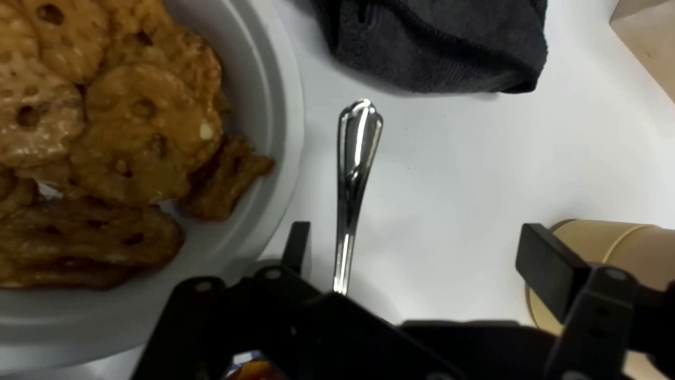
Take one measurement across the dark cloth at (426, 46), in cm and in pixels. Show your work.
True size ≈ 11.6 cm
Endpoints: (329, 46), (546, 46)
Size in pixels = 546 - 329 = 217 px
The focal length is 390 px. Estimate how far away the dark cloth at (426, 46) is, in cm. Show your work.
Depth = focal length × true size / size in pixels = 390 × 11.6 / 217 = 20.8 cm
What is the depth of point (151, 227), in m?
0.148
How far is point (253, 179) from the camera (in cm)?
14.8
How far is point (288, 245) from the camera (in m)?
0.133
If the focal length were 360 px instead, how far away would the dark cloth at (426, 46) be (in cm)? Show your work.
Depth = focal length × true size / size in pixels = 360 × 11.6 / 217 = 19.2 cm
